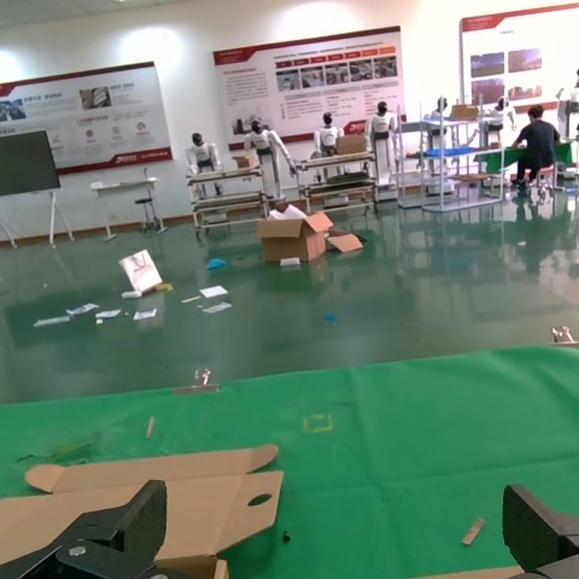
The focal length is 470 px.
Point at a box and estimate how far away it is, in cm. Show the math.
Pixel: (286, 238)
Edges: (262, 243), (324, 235)
Size in the image = √((324 − 262)² + (243 − 235)²) = 63 px
Real size ≈ 58.8 cm
Depth = focal length × real size / size in the image = 470 × 58.8 / 63 = 438.7 cm
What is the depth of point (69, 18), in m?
5.77
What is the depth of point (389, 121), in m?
6.50
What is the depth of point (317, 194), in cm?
647.7
